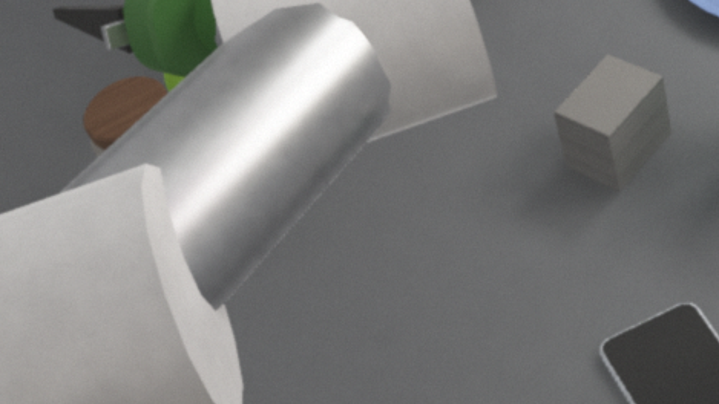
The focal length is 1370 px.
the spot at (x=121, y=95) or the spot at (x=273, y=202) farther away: the spot at (x=121, y=95)
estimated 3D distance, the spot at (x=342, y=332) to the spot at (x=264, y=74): 40.1cm
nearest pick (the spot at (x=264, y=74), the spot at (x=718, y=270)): the spot at (x=264, y=74)
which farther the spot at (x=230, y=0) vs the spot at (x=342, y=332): the spot at (x=342, y=332)
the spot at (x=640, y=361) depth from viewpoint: 89.5cm
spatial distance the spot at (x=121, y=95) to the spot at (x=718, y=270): 45.5cm
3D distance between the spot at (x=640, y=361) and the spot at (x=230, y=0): 39.4cm
